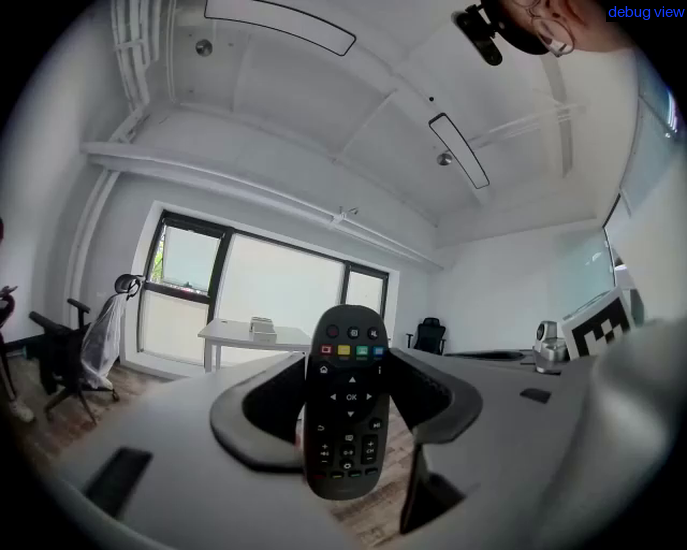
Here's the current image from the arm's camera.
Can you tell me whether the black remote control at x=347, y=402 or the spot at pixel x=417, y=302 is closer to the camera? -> the black remote control at x=347, y=402
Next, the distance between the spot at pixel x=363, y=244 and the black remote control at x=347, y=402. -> approximately 2.3 meters
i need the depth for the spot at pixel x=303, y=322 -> approximately 2.1 meters
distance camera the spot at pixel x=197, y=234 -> approximately 1.5 meters
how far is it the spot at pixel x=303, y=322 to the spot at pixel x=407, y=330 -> approximately 1.8 meters
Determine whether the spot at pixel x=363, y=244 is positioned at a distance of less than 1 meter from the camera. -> no
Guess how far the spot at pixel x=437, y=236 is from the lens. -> approximately 3.2 meters
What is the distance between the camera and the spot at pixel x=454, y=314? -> approximately 2.5 meters
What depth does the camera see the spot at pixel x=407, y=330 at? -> approximately 2.7 meters
